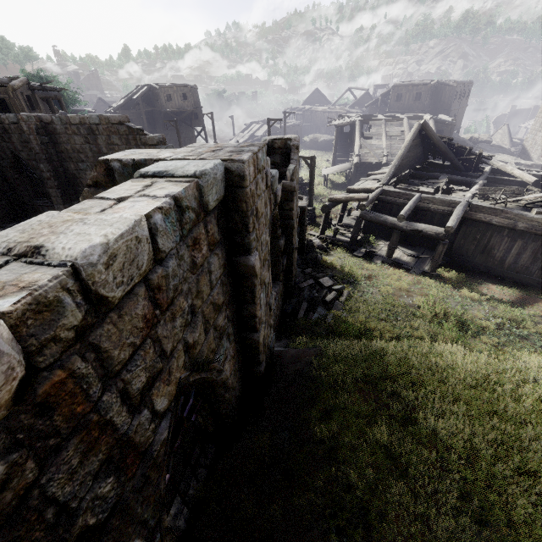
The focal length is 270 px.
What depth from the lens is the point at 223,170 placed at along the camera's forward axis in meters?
3.36

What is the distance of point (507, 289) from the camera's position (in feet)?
43.7

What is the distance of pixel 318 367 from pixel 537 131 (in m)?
41.5

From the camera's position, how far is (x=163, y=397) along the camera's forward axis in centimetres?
260

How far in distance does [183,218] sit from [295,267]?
8818mm

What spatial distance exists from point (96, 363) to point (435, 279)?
15262 mm

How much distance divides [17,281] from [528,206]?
18.7m

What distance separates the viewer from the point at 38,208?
18.1 metres

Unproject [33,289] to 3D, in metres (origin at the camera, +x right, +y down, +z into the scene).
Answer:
(-1.17, 0.09, 1.33)

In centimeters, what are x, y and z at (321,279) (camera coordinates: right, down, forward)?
(228, 36, 1227)

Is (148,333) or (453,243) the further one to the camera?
(453,243)

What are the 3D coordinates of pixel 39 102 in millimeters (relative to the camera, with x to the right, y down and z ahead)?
(-17882, -13043, 20922)

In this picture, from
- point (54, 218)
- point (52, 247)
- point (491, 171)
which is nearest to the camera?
point (52, 247)

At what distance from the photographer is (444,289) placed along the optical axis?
42.1 ft

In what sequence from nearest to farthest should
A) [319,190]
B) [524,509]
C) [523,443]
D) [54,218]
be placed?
[54,218] → [524,509] → [523,443] → [319,190]

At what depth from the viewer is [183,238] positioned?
2.70 metres

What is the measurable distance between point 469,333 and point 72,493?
12178 mm

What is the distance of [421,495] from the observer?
10.7 feet

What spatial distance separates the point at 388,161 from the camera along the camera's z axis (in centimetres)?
2536

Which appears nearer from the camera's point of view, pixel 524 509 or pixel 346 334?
pixel 524 509

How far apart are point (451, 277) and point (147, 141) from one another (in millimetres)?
17213

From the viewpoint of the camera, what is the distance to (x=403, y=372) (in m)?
4.94

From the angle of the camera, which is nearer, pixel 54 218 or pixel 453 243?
pixel 54 218
